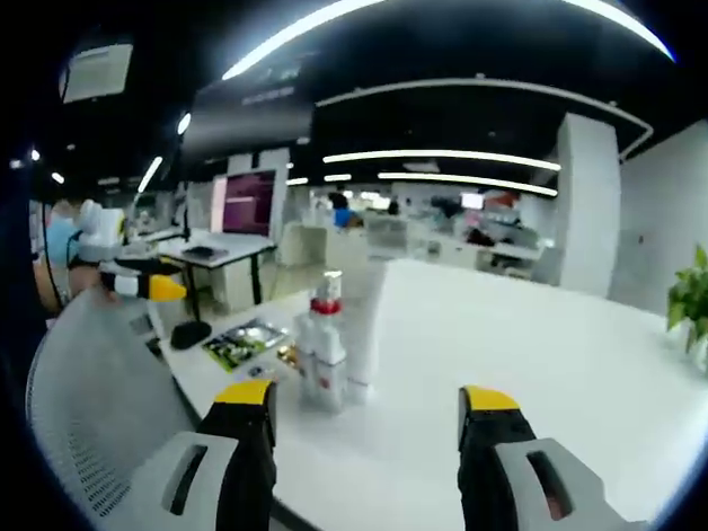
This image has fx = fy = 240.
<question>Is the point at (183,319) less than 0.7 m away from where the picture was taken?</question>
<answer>No</answer>
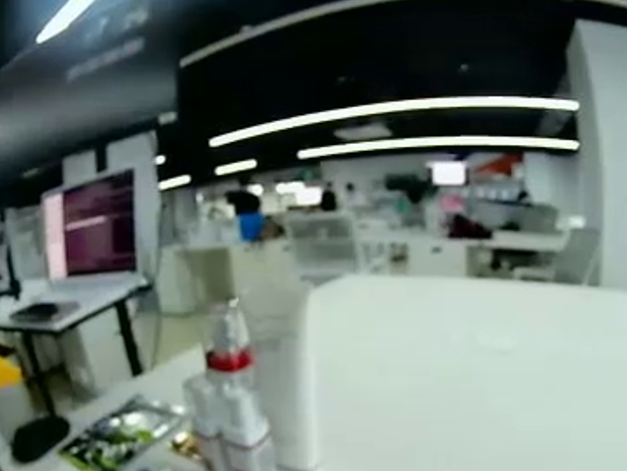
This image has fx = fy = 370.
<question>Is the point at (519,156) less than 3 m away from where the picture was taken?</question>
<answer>No</answer>
